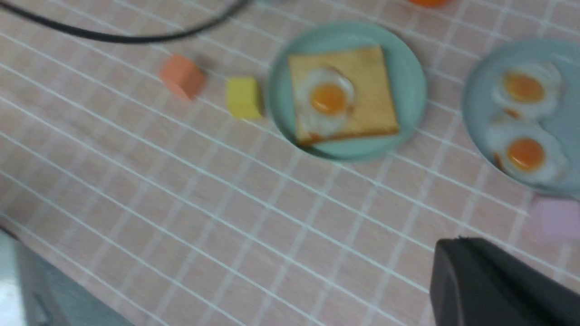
**Is point (128, 112) more remote from the camera than point (368, 203)? Reply YES or NO.**
YES.

**what depth is the mint-green empty plate located at (408, 68) at
Use mm.**
496 mm.

**How far is the mint-green empty plate located at (408, 68) away from point (488, 68)? Use mm.**
91 mm.

**What's the range from the camera to point (298, 77)? Use mm.**
491 mm.

**Find the distance between point (368, 203) and point (294, 190). Use mm.**
84 mm.

**Estimate the distance between the camera and point (488, 68). Use mm.**
486 mm.

**What distance separates point (287, 161) from the camera? Use mm.**
481 mm.

**What's the distance from my viewpoint to point (72, 220)? Use mm.**
486 mm.

